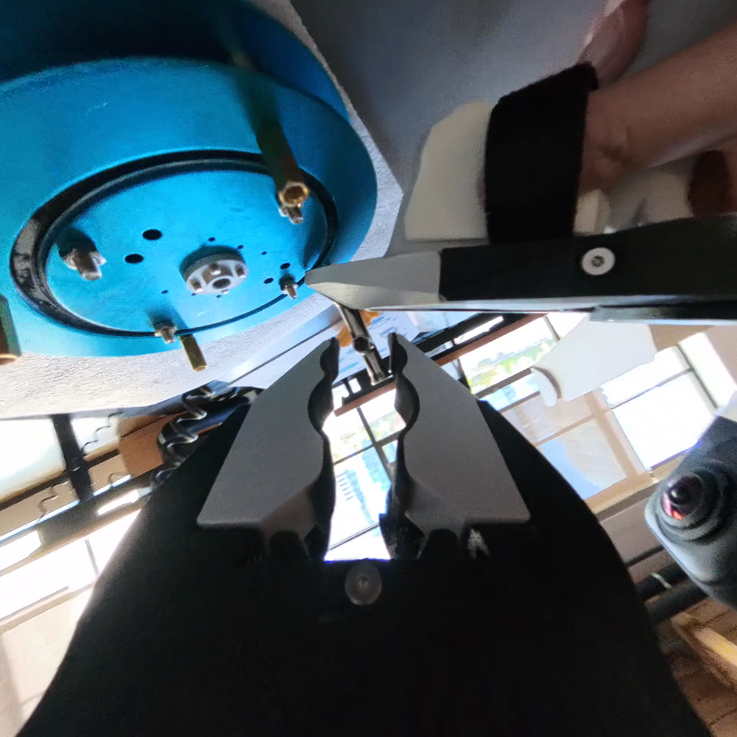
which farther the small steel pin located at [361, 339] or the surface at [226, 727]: The small steel pin located at [361, 339]
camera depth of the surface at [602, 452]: 3.401 m
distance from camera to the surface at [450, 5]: 0.086 m
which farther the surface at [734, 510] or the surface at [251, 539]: The surface at [734, 510]
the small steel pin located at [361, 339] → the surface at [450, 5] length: 0.103 m
